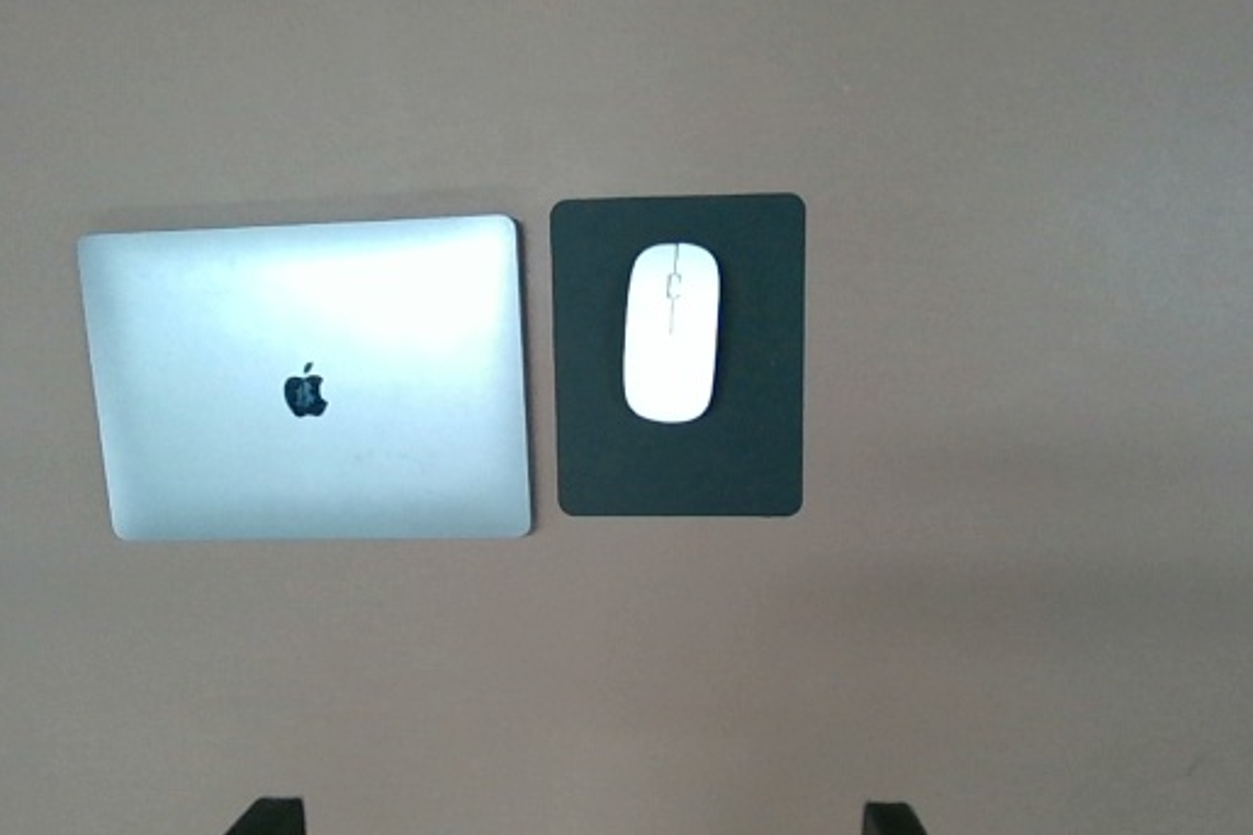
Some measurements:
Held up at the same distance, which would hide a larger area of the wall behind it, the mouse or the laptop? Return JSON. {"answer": "the laptop"}
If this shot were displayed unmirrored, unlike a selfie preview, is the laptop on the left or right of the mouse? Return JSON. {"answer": "left"}
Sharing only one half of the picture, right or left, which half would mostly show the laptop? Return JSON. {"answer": "left"}
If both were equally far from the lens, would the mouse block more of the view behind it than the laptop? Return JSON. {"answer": "no"}
